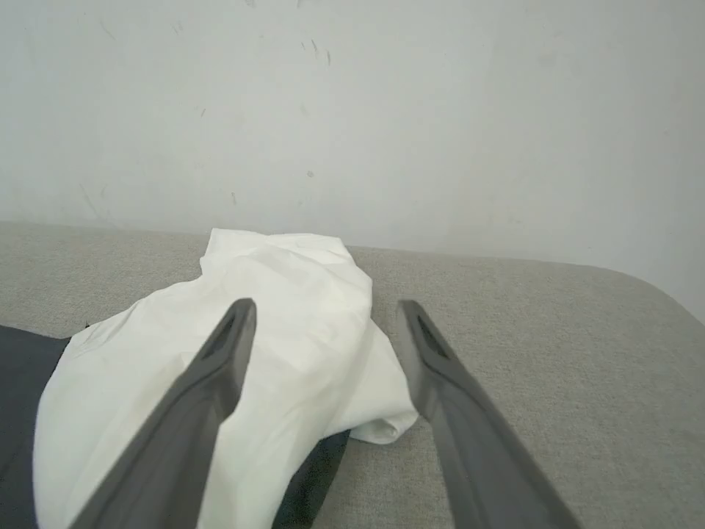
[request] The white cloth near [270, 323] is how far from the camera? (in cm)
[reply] About 22.9 cm.
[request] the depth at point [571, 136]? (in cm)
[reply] About 48.8 cm.
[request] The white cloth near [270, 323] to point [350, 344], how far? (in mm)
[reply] About 53 mm.
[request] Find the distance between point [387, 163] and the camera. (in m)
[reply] About 0.523 m.
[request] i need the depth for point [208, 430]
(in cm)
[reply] About 7.1 cm.
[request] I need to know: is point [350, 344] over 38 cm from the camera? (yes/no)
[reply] No.
